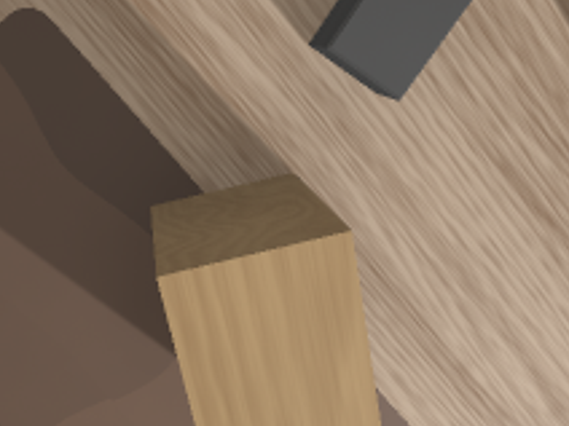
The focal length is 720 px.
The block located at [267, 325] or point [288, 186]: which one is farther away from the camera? Point [288, 186].
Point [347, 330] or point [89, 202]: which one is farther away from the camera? Point [89, 202].
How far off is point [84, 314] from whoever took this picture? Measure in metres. Approximately 0.264 meters.
